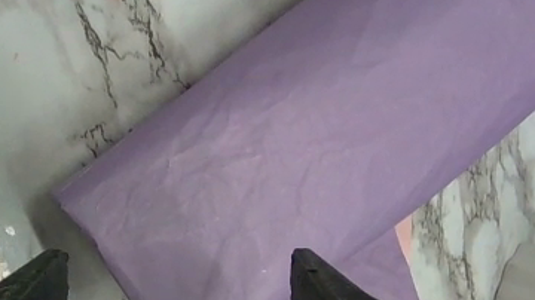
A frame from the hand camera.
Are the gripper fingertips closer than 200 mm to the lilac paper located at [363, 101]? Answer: Yep.
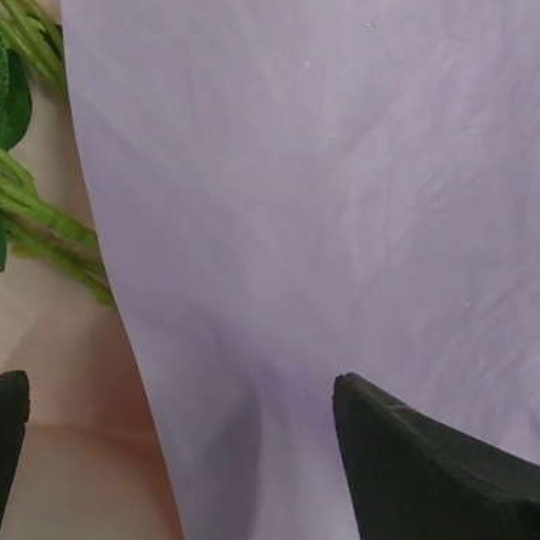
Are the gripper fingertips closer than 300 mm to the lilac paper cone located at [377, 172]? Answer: Yep.
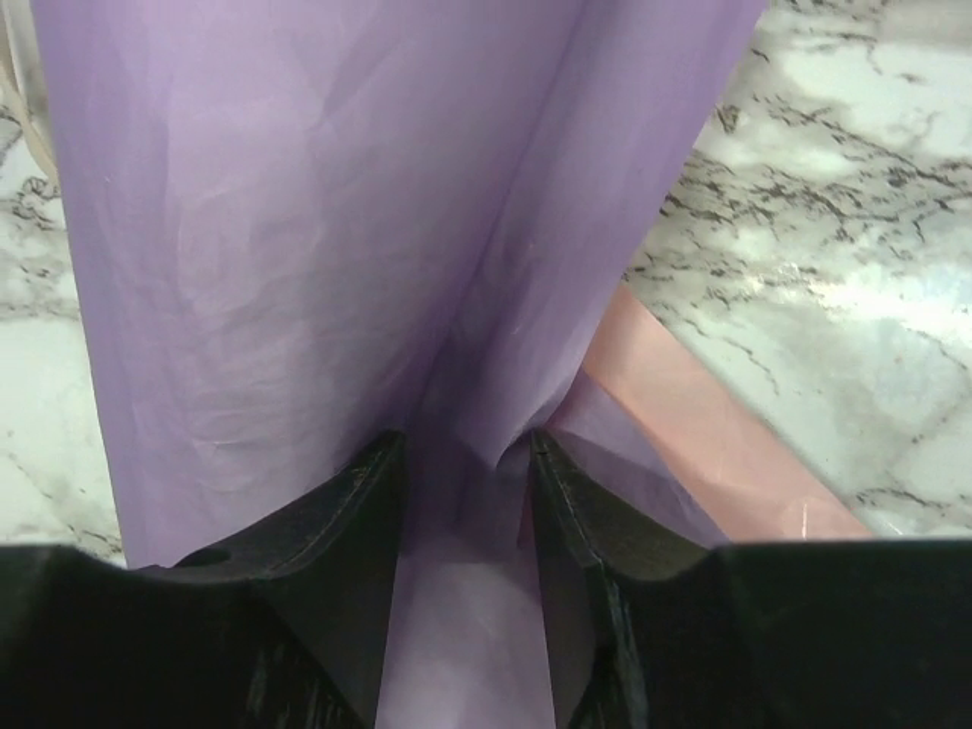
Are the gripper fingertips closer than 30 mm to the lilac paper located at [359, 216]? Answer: Nope.
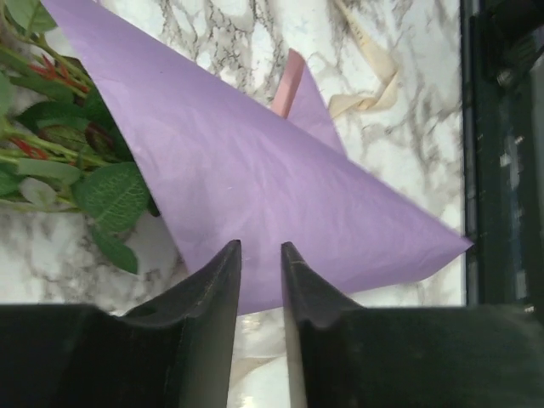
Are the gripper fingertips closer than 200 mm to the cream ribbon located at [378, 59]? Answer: Nope.
